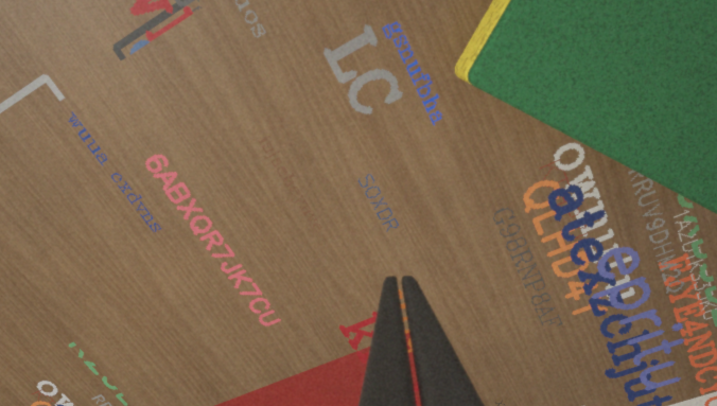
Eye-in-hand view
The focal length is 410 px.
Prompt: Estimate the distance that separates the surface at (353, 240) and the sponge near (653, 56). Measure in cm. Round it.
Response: 12 cm

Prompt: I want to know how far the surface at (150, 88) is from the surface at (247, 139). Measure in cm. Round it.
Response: 4 cm

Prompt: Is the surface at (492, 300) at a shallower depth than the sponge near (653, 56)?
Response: no

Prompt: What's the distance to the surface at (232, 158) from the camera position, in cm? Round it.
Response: 16 cm

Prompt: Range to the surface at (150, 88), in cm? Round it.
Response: 15 cm

